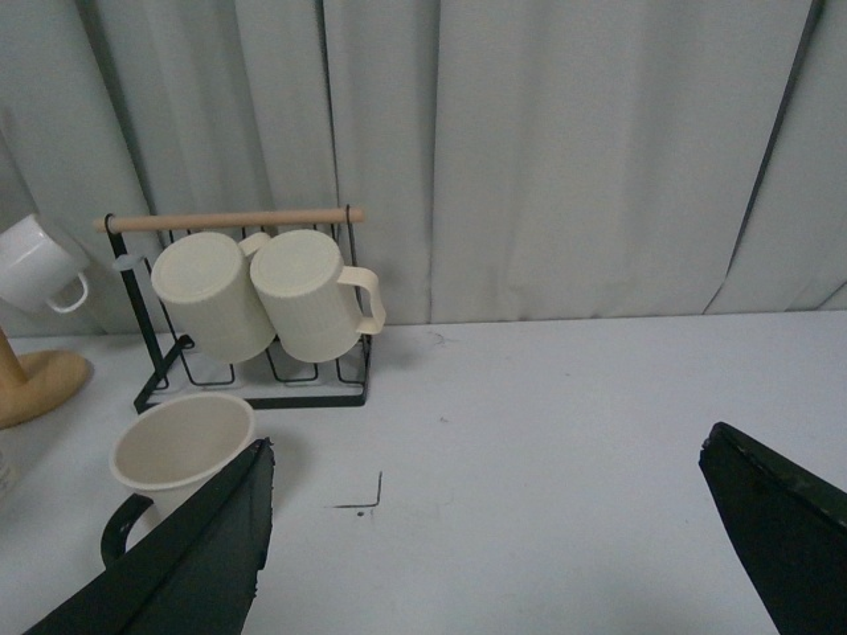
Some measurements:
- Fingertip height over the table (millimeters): 260
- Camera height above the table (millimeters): 331
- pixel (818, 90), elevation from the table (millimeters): 260
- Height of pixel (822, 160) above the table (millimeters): 197
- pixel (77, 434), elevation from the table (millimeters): 0
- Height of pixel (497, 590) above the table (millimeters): 0
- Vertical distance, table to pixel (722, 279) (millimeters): 58
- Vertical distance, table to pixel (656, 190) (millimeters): 168
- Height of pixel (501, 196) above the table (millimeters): 165
